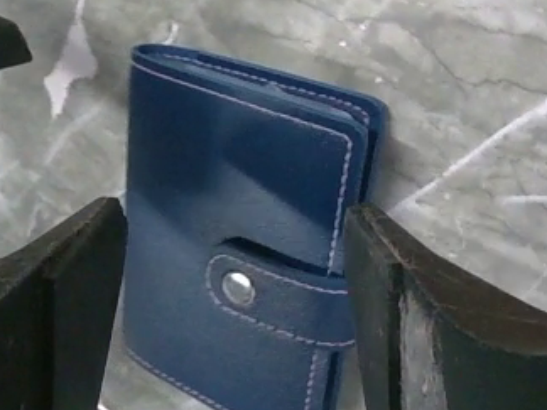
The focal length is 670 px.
remaining fingertip advance to the card holder at pixel (252,159): 1.9 cm
